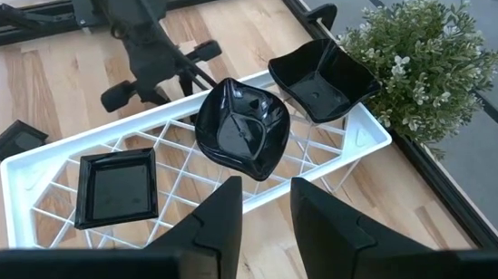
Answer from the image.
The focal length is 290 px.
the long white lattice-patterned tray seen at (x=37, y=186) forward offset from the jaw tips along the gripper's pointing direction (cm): 13.0
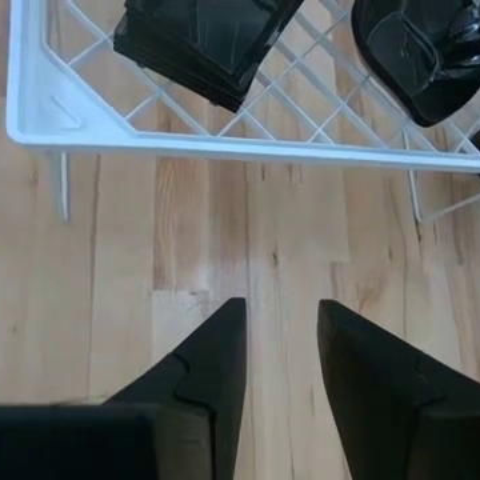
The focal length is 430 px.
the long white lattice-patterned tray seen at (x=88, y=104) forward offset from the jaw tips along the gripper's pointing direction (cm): 11.0
